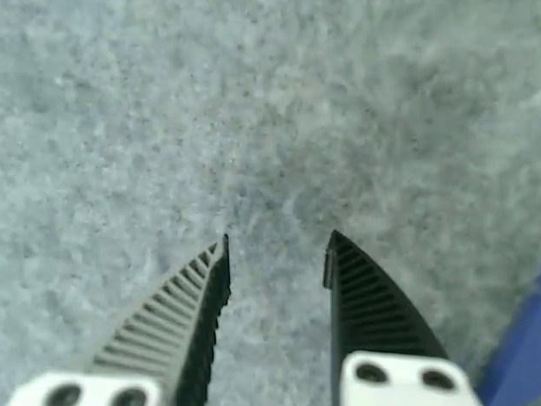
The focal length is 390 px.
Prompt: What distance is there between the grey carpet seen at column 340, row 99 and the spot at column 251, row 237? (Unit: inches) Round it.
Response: 2

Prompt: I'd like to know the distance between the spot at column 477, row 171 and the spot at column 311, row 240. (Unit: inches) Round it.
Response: 2

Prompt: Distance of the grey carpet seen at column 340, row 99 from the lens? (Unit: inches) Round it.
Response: 5

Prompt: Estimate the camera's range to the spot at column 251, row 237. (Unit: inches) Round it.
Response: 5

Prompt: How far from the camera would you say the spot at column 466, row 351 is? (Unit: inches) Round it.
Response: 6

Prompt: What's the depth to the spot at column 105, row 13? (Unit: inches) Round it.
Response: 5

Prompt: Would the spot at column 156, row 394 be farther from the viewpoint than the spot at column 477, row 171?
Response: nope

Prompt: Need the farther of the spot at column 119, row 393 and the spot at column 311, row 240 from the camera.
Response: spot at column 311, row 240

